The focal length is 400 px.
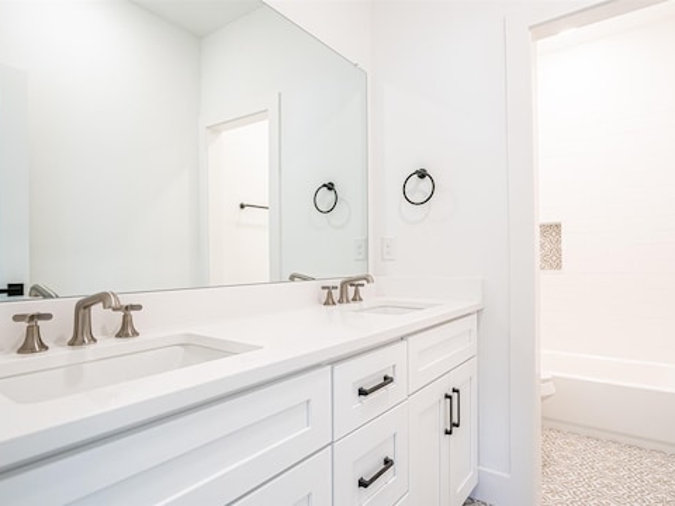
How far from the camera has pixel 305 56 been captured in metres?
1.72

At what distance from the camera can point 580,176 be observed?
296 cm

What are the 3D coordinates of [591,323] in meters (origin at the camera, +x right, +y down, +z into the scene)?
(1.83, 0.51, 2.92)

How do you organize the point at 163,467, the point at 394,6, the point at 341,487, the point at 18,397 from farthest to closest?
the point at 394,6, the point at 341,487, the point at 18,397, the point at 163,467

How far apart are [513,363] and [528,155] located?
841mm

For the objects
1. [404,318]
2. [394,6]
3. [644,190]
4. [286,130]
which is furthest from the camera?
[644,190]

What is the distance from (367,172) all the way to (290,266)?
27.3 inches

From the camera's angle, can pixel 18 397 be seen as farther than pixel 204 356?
No

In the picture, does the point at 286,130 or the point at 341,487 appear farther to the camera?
the point at 286,130

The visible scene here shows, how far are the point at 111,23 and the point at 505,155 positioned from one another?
1.45 m

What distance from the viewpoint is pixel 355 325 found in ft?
3.73

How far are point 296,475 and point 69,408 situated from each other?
0.44 metres

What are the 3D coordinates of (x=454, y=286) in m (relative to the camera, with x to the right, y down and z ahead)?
(0.51, 0.14, 1.76)

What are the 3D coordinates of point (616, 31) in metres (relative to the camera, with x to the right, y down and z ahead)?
(1.95, -1.55, 2.82)

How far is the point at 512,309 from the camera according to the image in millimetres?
1642

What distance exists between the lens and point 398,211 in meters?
1.95

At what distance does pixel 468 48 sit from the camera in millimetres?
1754

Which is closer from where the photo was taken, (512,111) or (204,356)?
(204,356)

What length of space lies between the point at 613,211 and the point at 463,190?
1.77m

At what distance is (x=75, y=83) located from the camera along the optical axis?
1.00m

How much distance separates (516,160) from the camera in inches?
64.0

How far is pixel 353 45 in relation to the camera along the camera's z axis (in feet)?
6.42

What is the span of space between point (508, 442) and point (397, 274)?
0.84m
